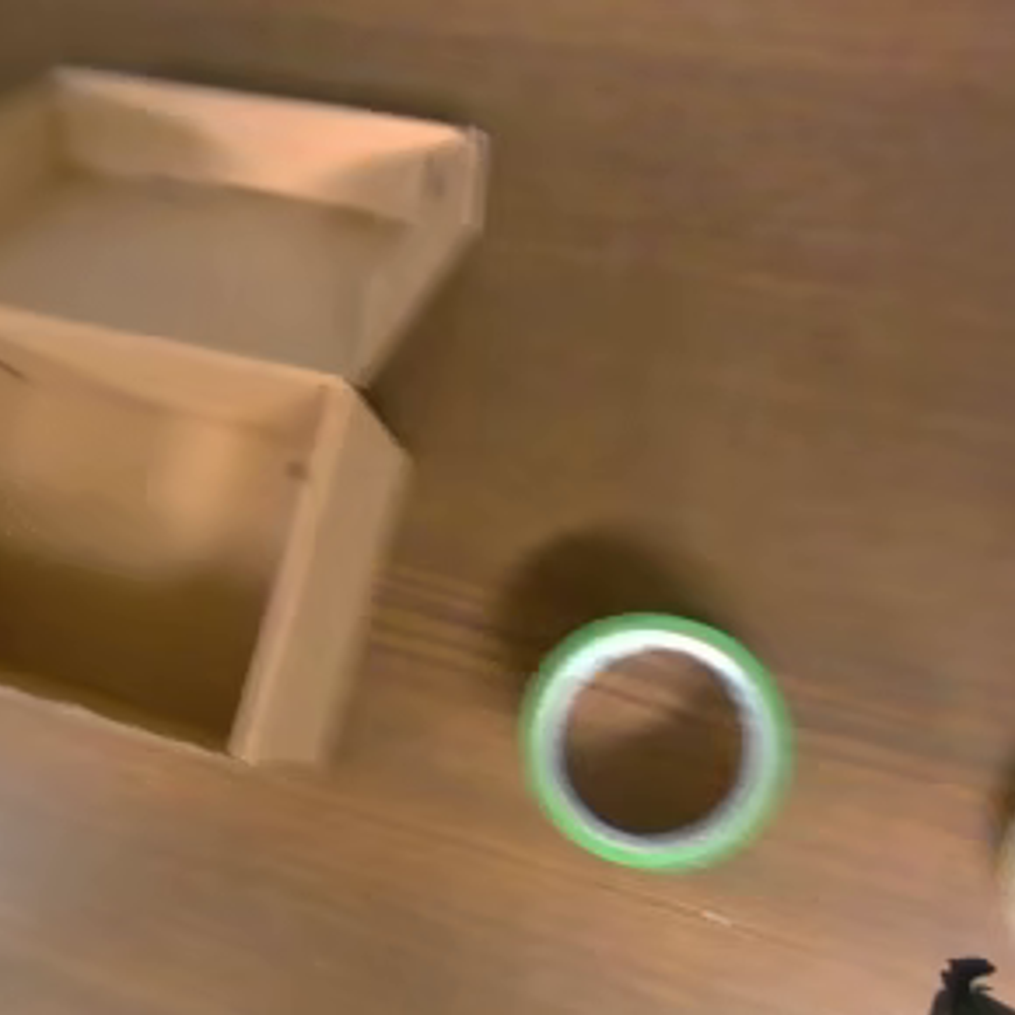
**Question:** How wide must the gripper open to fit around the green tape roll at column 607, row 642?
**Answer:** Around 92 millimeters.

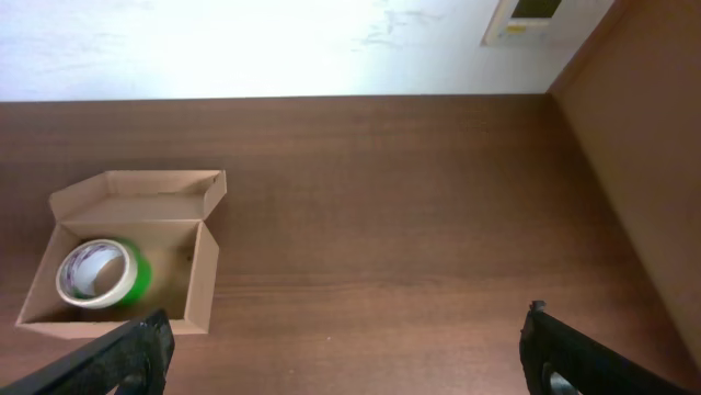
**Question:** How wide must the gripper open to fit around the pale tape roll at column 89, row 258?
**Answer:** Around 94 millimeters.

